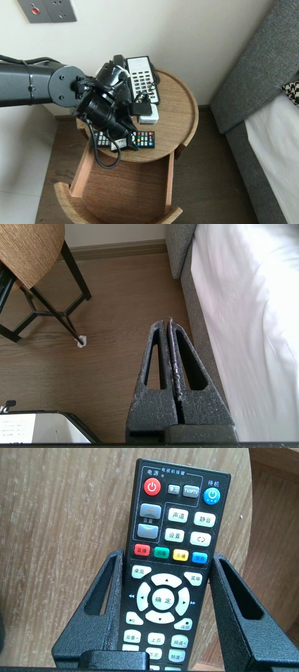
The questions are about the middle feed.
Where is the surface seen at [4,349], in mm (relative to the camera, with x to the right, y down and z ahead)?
(-592, 57, 807)

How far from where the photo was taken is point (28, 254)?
36.7 centimetres

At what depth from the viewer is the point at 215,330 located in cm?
47.5

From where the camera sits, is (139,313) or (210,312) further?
(139,313)

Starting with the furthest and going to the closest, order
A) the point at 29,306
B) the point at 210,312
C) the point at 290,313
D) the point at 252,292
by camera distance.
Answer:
the point at 29,306 > the point at 210,312 > the point at 252,292 > the point at 290,313

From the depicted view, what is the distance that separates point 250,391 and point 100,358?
0.590 meters

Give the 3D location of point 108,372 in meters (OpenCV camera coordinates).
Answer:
(-0.163, 0.145, 0.788)

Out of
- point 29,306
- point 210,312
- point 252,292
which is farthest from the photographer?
point 29,306

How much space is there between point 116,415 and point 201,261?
59.2 centimetres

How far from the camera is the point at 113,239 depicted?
953 millimetres

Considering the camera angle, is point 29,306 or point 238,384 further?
point 29,306

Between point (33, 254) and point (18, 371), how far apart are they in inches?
22.61

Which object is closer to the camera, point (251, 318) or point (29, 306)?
point (251, 318)

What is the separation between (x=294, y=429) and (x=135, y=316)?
2.312ft

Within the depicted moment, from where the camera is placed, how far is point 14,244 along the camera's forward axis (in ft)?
1.098

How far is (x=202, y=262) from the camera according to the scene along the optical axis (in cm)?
54.8

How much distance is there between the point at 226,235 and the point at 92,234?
28.43 inches

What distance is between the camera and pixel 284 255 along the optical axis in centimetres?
29.5

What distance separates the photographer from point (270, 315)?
29.6 centimetres

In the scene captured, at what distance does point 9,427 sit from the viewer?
1.565 ft

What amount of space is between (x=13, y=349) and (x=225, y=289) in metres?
0.829

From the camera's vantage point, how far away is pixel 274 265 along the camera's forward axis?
0.299 meters

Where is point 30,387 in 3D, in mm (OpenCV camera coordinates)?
(-453, 198, 755)
